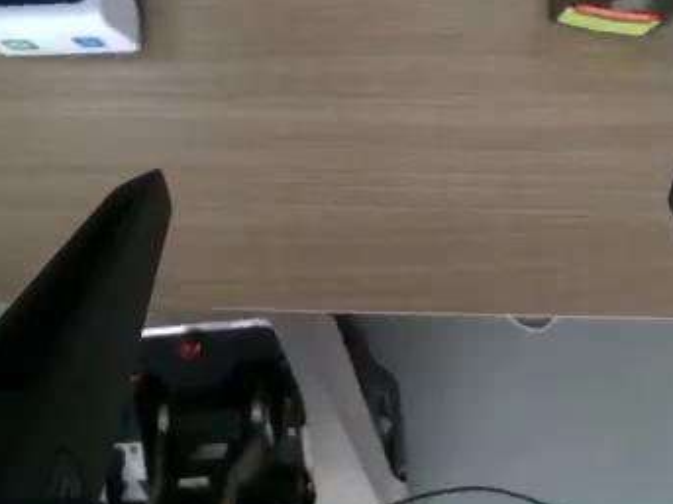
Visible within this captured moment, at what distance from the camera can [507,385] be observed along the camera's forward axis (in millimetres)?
1155

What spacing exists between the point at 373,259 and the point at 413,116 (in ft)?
0.301

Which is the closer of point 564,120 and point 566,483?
point 564,120

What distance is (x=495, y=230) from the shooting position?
0.390 meters

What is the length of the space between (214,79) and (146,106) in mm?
48

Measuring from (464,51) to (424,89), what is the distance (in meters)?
0.033

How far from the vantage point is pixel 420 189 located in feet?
1.288

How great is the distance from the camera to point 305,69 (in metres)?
0.396

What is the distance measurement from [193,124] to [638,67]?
0.905 feet

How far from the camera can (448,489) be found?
46.03 inches

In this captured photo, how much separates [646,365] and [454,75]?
941 mm

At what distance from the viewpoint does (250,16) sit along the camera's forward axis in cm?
39.8

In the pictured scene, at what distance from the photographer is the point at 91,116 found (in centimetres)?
41.4

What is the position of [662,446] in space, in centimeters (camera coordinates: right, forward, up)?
(58.3, 113.2, -34.7)

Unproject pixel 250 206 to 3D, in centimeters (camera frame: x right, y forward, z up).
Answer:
(-5.4, 40.5, 2.9)

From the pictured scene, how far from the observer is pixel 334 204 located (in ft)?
1.310

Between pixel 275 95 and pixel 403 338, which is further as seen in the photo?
pixel 403 338

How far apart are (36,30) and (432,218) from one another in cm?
25.6

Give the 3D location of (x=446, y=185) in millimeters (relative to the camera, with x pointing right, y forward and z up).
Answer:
(68, 391, 41)

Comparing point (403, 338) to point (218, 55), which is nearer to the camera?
point (218, 55)

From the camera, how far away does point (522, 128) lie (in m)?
0.383
